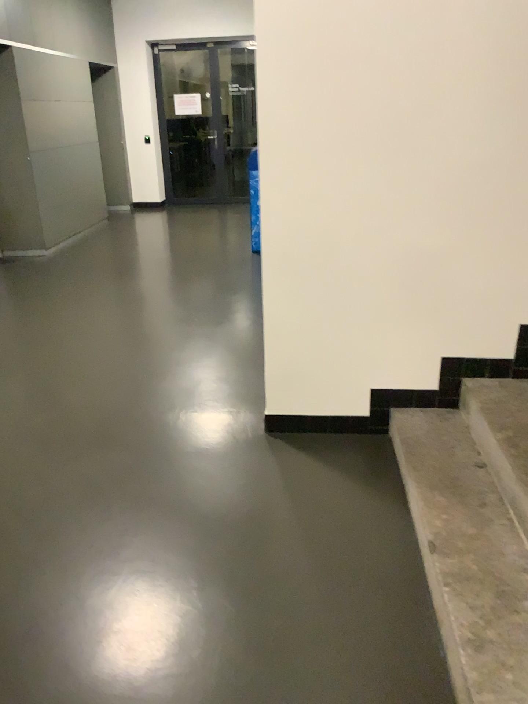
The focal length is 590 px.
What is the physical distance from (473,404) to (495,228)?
2.33 feet

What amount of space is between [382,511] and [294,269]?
1.03 m

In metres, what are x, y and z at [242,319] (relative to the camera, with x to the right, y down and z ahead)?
(-0.16, -0.19, 4.37)

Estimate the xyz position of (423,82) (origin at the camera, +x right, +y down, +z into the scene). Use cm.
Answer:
(60, -97, 217)

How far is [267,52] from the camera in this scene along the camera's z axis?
2191 mm

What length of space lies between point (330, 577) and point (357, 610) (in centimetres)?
16

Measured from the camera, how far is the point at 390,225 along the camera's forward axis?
2373 mm

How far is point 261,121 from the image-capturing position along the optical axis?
2277 mm

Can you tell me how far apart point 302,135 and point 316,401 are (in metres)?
1.16

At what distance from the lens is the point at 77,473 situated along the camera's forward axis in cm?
252

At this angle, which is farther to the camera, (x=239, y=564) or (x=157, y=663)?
(x=239, y=564)

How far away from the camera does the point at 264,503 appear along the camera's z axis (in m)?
2.28

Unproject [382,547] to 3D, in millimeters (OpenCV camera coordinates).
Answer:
(415, 706, 2035)

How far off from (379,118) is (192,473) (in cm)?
161

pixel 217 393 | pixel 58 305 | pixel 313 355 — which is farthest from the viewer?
pixel 58 305

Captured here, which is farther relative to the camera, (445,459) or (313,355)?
(313,355)

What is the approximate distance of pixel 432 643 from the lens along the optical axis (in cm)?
165

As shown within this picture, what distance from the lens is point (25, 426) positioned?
290 centimetres

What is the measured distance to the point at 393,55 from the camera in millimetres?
2143

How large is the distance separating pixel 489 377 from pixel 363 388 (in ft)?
1.78

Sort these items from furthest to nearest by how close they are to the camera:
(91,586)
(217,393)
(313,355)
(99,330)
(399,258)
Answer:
(99,330), (217,393), (313,355), (399,258), (91,586)

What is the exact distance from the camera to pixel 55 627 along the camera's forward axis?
1765 mm

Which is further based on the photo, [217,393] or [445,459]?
[217,393]
